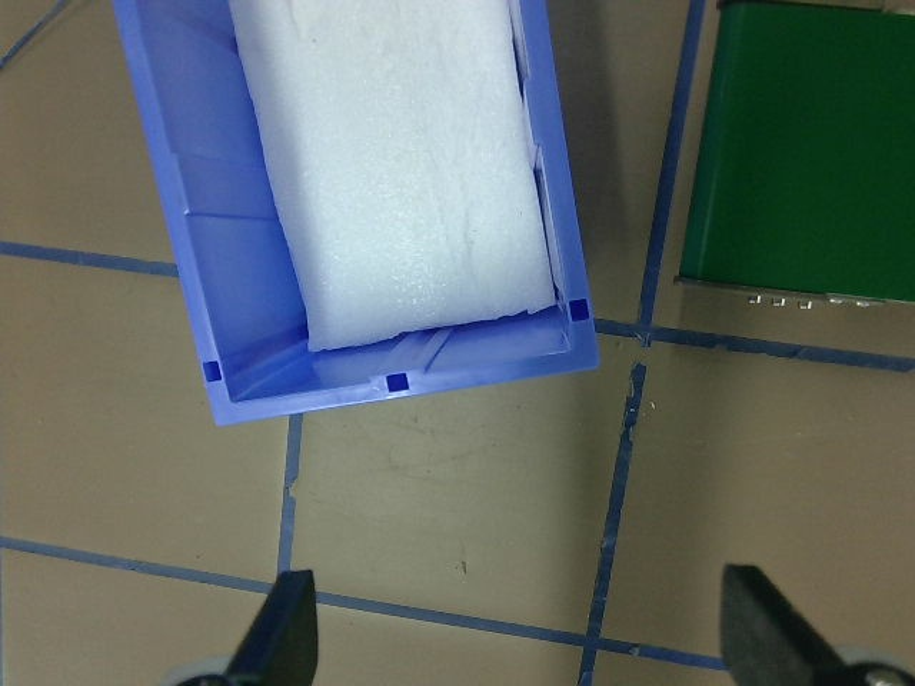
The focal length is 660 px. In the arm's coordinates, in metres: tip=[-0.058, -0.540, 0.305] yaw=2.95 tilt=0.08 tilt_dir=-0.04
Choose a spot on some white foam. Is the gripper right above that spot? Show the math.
White foam: pixel (389, 107)
Where the gripper would land: (516, 370)
Offset right in the picture ≈ -0.077 m
Offset up in the picture ≈ 0.175 m
Picture right, in the arm's axes = (cos(yaw), sin(yaw)) = (cos(2.95), sin(2.95)) = (-0.982, 0.190)
Picture up, in the arm's axes = (-sin(yaw), cos(yaw)) = (-0.190, -0.982)
Move = offset right * picture right + offset up * picture up = -0.077 * (-0.982, 0.190) + 0.175 * (-0.190, -0.982) = (0.042, -0.186) m
New position = tip + move = (-0.058, -0.540) + (0.042, -0.186) = (-0.016, -0.726) m
Distance to move = sqrt(0.042^2 + (-0.186)^2) = 0.191 m
Lined up (within 0.02 m)? 0.191 >= 0.02, so no
